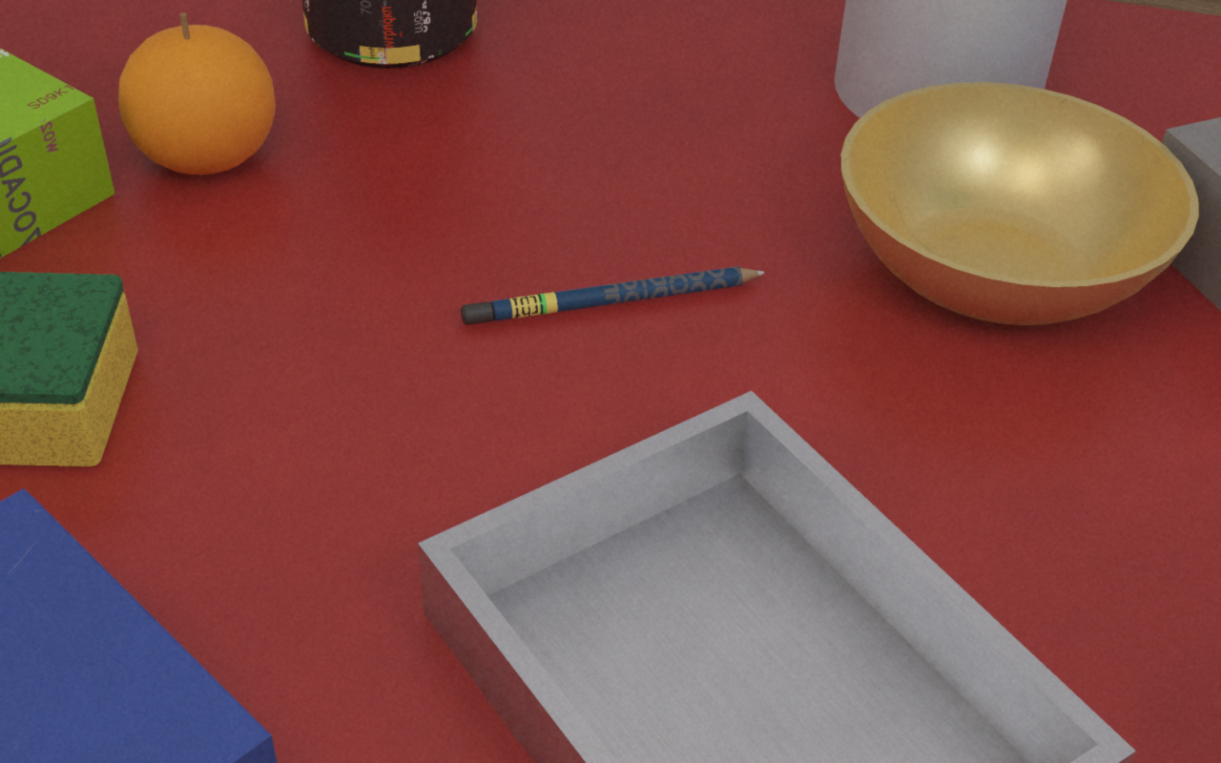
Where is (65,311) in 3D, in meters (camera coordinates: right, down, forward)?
(-0.179, -0.023, 0.511)

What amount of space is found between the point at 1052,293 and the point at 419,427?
0.718 feet

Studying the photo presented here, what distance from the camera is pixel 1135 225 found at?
590mm

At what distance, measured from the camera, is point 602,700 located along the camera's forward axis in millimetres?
442

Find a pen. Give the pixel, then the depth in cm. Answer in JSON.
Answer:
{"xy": [606, 295], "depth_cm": 57.2}

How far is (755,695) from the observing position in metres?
0.45

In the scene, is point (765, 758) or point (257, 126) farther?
point (257, 126)

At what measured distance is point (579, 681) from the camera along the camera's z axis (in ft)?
1.47

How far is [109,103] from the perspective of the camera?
0.67 meters

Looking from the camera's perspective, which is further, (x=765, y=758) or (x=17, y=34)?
(x=17, y=34)

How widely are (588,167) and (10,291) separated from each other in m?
0.23

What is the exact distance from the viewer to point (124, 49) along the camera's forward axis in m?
0.70

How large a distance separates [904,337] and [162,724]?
307 millimetres

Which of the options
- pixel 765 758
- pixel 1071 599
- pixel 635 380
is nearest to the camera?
pixel 765 758

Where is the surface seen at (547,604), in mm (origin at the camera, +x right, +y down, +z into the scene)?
(-19, 67, 467)

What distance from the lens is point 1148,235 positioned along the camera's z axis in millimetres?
581

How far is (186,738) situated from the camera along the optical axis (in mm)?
371

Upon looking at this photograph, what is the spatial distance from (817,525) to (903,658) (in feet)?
0.16
